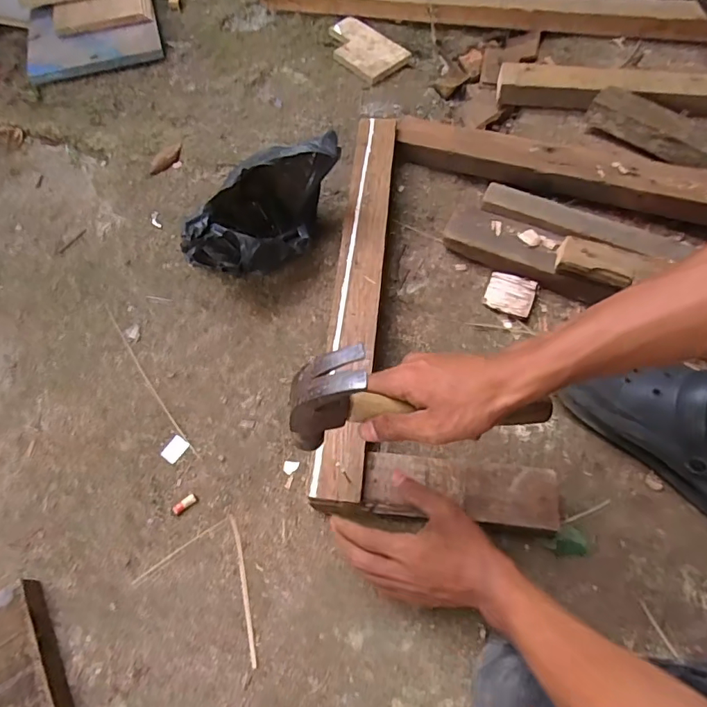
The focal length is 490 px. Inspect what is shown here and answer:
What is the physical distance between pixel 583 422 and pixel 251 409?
398 millimetres

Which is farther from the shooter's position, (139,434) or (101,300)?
(101,300)

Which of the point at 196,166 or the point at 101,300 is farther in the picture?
the point at 196,166

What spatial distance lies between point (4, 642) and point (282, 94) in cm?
85.1

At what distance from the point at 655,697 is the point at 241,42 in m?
1.073

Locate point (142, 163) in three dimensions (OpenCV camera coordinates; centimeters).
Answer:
(-34.0, -30.7, 75.4)

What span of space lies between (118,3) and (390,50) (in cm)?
53.7

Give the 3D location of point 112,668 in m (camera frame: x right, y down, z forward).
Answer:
(-0.243, 0.316, 0.490)

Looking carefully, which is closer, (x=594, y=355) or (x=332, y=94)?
(x=594, y=355)

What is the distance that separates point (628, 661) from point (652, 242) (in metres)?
0.510

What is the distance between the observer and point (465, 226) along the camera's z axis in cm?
67.0

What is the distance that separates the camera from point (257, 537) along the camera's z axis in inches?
21.50

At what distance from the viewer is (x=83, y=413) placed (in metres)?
0.601

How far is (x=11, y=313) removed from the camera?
66.2cm

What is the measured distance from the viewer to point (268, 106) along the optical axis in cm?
82.3

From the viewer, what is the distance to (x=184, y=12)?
93.2cm

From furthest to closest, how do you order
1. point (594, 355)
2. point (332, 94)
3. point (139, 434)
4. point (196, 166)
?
1. point (332, 94)
2. point (196, 166)
3. point (139, 434)
4. point (594, 355)

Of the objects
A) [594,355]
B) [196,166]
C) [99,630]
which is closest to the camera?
[594,355]

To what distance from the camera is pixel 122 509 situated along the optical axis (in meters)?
0.556

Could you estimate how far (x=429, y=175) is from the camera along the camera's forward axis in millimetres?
760

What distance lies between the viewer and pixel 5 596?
477 mm

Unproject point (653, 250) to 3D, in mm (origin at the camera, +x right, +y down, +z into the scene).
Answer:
(383, -133, 638)

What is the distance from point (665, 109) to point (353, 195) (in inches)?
20.14
